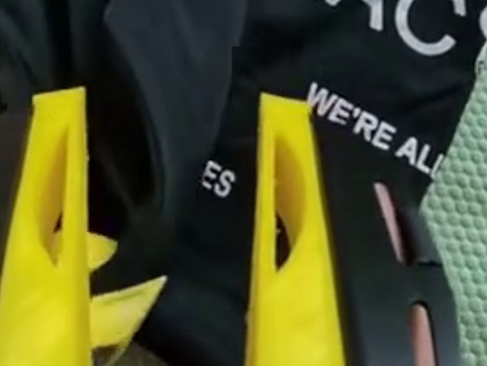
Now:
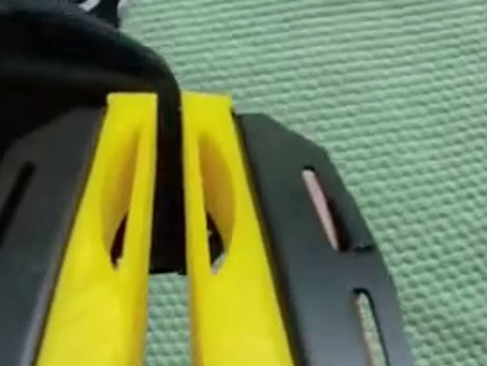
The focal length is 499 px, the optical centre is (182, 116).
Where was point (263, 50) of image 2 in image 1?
out of view
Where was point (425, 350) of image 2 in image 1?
out of view
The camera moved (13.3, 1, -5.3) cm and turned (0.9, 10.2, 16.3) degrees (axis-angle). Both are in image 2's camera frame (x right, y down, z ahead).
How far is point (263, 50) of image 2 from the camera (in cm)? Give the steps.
Same point in image 1: out of view, so can't triangulate
Estimated depth ≈ 29.1 cm
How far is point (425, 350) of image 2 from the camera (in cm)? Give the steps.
Same point in image 1: out of view, so can't triangulate
Estimated depth ≈ 21.7 cm
